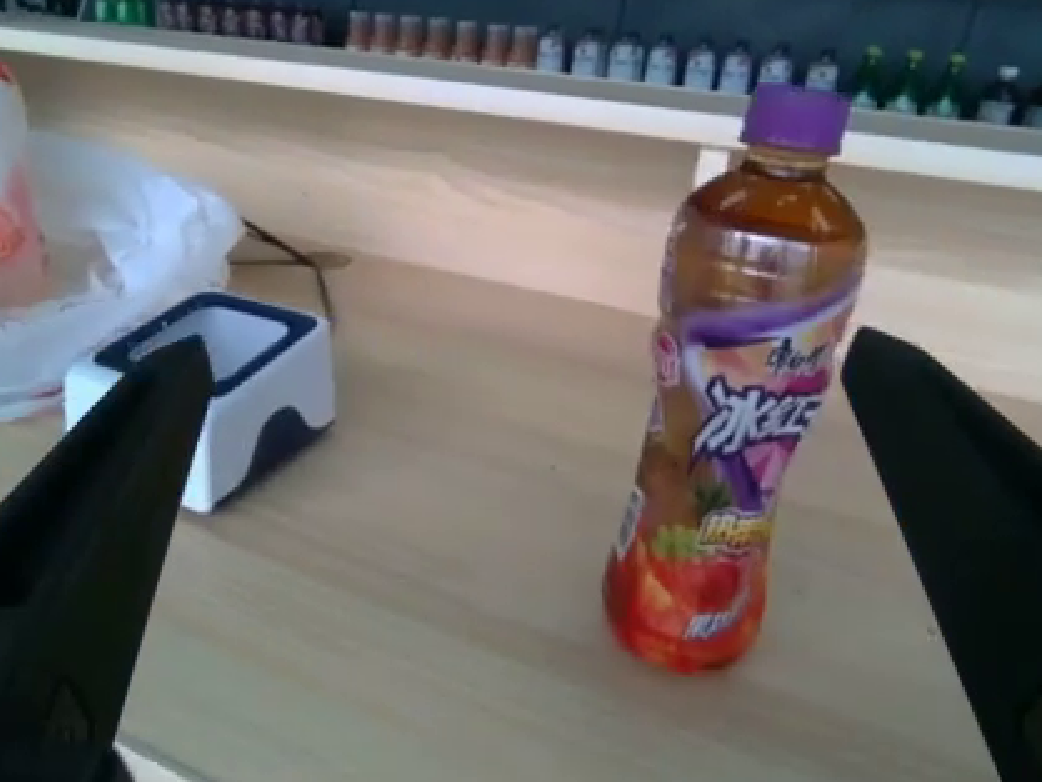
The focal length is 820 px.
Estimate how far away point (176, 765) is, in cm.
28.0
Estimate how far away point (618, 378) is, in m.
0.556
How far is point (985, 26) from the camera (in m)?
1.681
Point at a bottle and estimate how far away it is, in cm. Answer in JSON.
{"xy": [758, 301], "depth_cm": 24.7}
